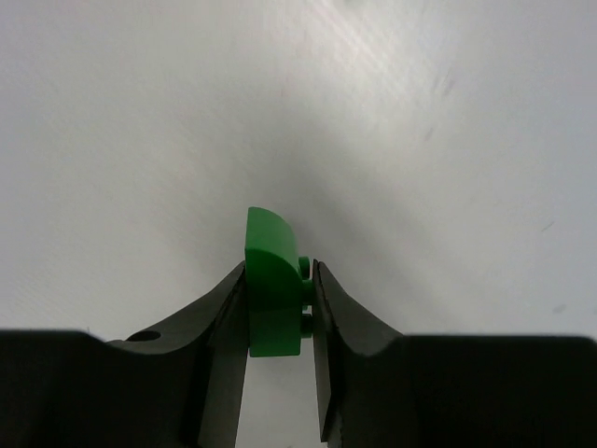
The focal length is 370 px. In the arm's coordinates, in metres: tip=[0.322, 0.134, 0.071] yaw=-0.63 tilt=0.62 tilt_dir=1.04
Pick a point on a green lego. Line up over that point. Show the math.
Green lego: at (272, 271)
Going straight down, the gripper lands at: (283, 270)
Gap right in the image ≈ -0.001 m
Gap up in the image ≈ 0.008 m
Image right, in the arm's axes = (cos(yaw), sin(yaw)) = (cos(-0.63), sin(-0.63)) = (0.808, -0.589)
Image up, in the arm's axes = (-sin(yaw), cos(yaw)) = (0.589, 0.808)
Move = gap right * image right + gap up * image up = -0.001 * (0.808, -0.589) + 0.008 * (0.589, 0.808) = (0.004, 0.007) m
Goal = tip + move = (0.322, 0.134) + (0.004, 0.007) = (0.326, 0.141) m
Distance to move = sqrt(0.004^2 + 0.007^2) = 0.008 m
Lined up to begin with (within 0.02 m)? 0.008 < 0.02, so yes
